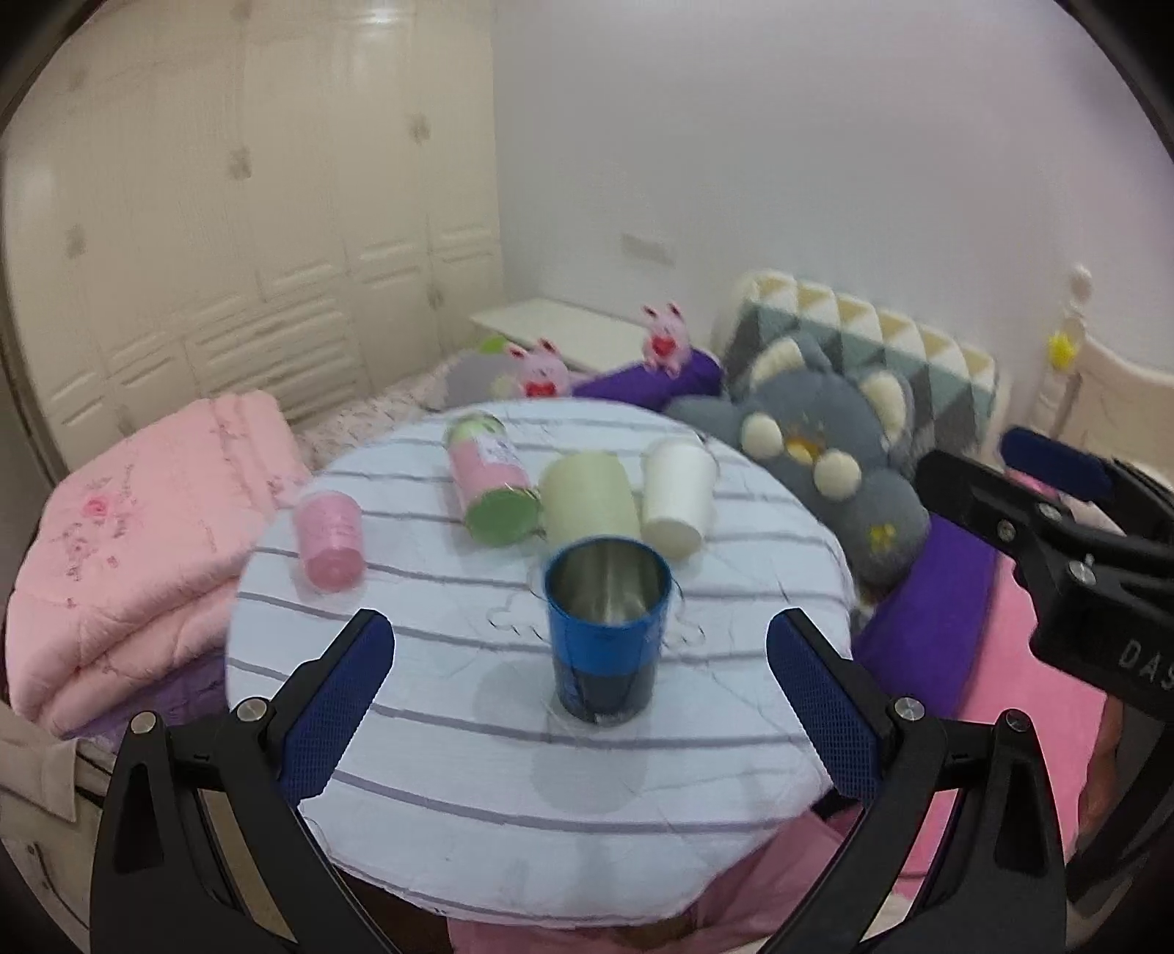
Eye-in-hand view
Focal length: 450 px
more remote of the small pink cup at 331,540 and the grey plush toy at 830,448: grey plush toy
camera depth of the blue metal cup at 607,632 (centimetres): 20.0
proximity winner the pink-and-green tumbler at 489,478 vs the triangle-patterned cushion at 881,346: pink-and-green tumbler
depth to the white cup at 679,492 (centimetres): 35.8
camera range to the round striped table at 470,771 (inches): 9.0
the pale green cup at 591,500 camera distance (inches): 13.4
